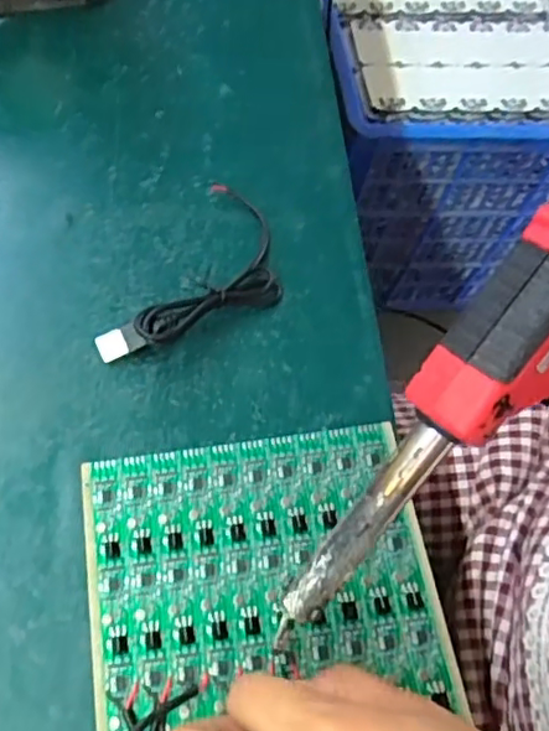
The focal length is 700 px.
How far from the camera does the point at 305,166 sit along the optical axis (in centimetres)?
40.1

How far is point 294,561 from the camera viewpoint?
30.0 cm

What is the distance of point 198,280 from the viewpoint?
0.359 meters

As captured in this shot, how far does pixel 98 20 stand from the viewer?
432 millimetres

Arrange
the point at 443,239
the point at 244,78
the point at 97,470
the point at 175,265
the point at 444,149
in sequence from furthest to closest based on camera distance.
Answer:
the point at 443,239
the point at 444,149
the point at 244,78
the point at 175,265
the point at 97,470

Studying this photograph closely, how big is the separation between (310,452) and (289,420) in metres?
0.019

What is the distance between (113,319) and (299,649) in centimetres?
17.5

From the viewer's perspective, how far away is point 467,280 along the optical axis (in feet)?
3.809

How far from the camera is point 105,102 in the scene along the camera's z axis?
408 millimetres

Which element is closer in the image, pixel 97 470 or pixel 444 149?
pixel 97 470

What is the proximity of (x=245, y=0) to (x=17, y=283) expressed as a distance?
24.9cm

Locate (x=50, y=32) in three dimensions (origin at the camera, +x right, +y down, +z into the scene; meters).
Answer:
(-0.141, -0.209, 0.425)

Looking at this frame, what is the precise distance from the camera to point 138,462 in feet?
1.026

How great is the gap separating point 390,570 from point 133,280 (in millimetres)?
186

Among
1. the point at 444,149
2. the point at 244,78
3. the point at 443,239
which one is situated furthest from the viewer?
the point at 443,239

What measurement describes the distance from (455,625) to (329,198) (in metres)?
0.241

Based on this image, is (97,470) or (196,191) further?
(196,191)

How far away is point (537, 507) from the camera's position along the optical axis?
0.417m

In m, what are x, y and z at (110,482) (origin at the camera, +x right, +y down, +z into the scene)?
(-0.074, 0.052, 0.308)

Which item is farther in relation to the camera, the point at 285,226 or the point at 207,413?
the point at 285,226

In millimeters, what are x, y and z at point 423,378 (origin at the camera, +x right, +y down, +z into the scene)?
(49, 4, 242)

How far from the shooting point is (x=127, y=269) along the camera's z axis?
0.358 meters

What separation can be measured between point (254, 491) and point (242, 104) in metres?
0.236
